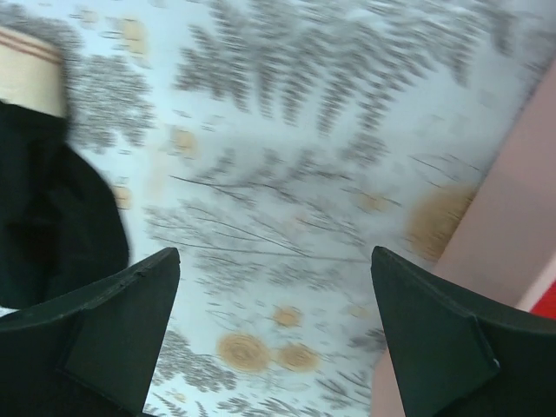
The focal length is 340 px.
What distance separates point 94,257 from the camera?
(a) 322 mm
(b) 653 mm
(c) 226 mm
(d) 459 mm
c
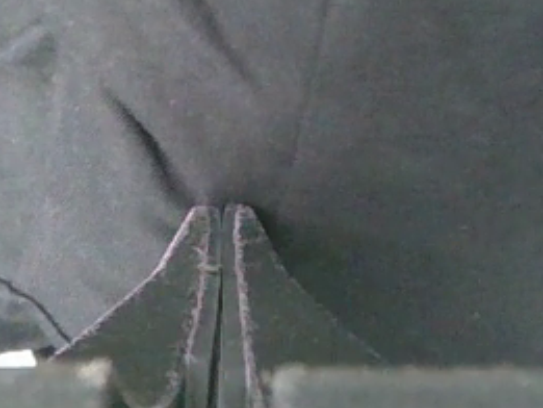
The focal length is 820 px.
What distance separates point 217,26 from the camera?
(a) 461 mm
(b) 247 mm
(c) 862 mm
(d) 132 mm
d
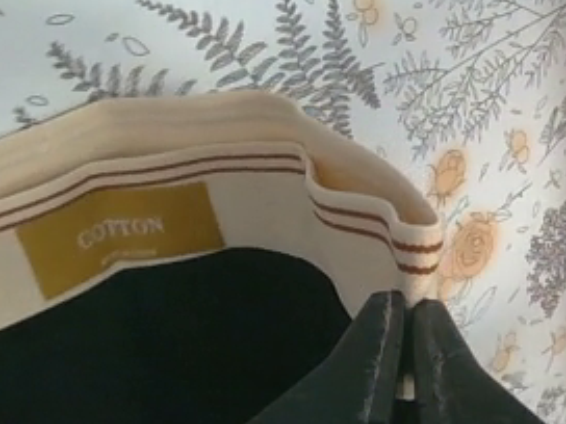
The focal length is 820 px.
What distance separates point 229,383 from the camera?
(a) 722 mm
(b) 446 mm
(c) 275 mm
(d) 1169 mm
c
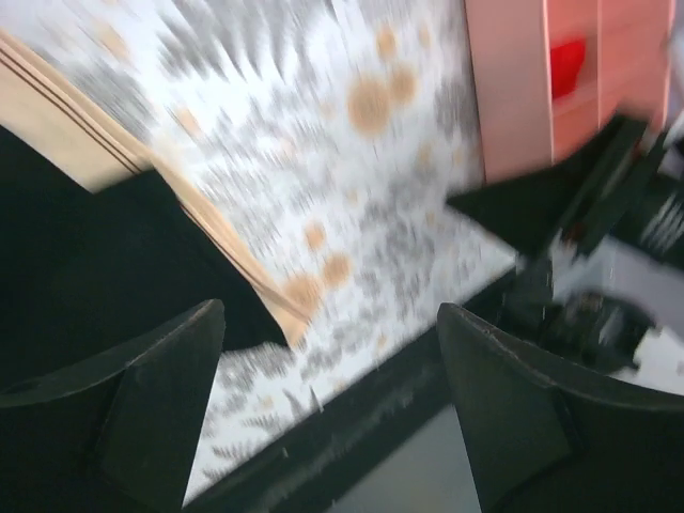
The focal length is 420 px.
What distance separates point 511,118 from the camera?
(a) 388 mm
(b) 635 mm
a
